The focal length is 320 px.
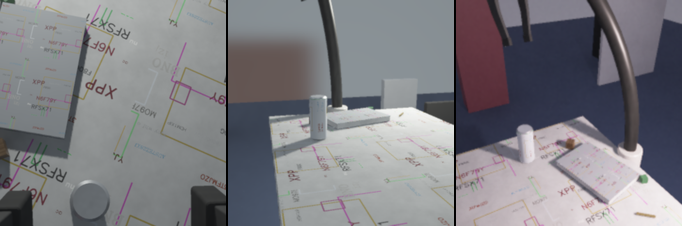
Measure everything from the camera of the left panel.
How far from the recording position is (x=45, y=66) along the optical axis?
57.0 centimetres

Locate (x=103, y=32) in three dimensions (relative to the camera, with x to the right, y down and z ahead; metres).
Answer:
(-0.019, -0.159, 0.626)

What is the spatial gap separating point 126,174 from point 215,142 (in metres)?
0.182

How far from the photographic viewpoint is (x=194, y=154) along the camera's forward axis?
588 mm

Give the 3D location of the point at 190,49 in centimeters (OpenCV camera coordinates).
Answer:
(15.6, -12.8, 64.2)

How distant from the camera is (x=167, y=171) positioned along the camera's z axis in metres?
0.573

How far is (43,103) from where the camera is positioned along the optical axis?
1.812ft

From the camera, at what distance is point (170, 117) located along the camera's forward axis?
600 mm

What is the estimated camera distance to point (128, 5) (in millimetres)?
649

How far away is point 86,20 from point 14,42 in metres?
0.149

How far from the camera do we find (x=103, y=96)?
592mm

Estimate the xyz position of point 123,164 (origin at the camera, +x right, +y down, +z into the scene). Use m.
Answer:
(0.019, 0.091, 0.566)

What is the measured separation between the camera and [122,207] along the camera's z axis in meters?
0.547

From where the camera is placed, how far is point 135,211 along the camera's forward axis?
548 millimetres
